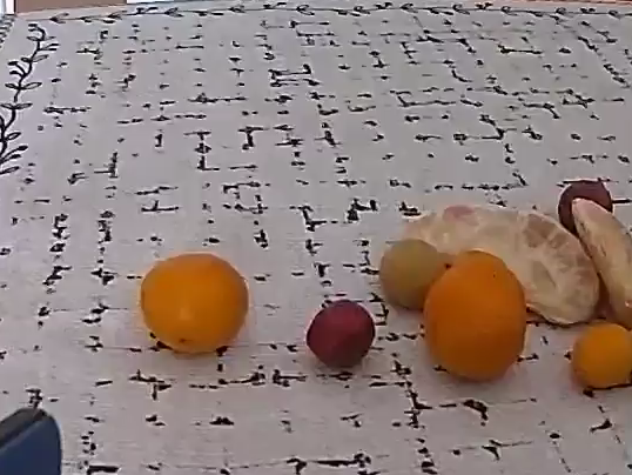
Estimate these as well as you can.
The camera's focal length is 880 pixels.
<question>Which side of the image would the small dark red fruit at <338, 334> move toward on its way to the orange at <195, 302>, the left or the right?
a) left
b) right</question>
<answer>a</answer>
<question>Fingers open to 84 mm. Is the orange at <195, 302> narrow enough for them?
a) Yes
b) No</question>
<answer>a</answer>
